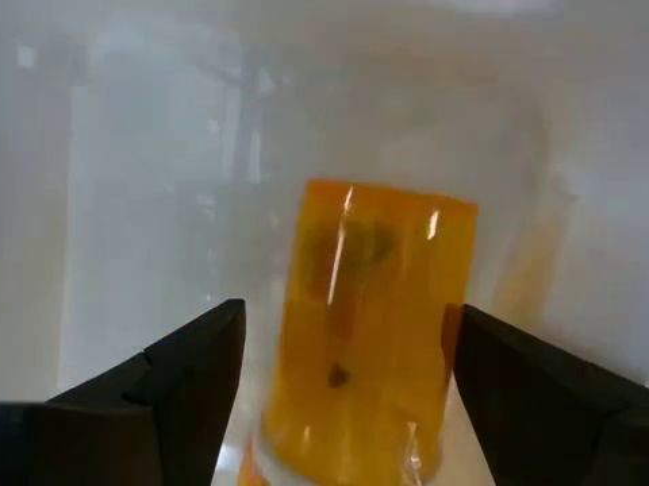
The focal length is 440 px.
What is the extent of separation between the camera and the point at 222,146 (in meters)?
0.112

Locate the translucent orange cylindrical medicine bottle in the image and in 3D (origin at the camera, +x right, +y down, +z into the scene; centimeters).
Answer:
[365, 336], at (0.9, 2.2, 10.1)

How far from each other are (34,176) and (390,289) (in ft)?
0.316

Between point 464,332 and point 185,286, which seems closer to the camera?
point 464,332

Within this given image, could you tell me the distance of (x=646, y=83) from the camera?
4.39 inches

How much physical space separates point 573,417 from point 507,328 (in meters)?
0.027

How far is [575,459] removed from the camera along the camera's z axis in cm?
6.3

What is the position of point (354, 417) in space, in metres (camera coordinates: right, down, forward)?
(0.007, 0.041, 0.102)

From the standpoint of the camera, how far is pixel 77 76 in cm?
10.6

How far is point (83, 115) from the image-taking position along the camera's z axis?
10.8 cm

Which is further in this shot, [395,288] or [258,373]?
[258,373]

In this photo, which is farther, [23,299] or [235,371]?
[23,299]

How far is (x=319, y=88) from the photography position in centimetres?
10.9

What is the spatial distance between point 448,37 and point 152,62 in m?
0.073

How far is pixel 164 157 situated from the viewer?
11.2 centimetres

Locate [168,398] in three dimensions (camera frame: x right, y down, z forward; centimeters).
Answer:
(-2.2, 2.2, 6.2)

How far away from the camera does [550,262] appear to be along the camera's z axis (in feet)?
0.404

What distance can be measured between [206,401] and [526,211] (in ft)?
0.308
